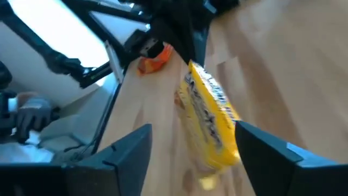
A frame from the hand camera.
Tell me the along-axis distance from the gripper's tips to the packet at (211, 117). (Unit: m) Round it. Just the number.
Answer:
0.06
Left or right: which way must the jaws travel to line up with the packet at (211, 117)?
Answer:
right
